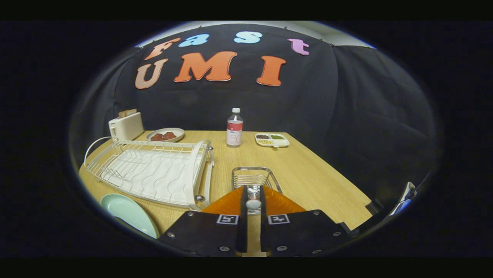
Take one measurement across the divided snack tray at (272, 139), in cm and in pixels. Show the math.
Real span ≈ 15.6 cm
Opposite edges: (255, 139), (289, 141)
Span in pixels = √((289 - 255)² + (141 - 139)²) = 34 px
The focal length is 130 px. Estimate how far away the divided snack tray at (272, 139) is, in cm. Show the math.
Distance from the camera = focal length · real span / span in pixels = 130 · 15.6 / 34 = 59.6 cm
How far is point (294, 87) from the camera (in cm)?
66.7
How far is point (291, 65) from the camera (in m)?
0.602
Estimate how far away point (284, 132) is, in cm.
79.0
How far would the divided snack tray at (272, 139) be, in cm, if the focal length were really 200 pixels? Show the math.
Distance from the camera = focal length · real span / span in pixels = 200 · 15.6 / 34 = 91.8 cm
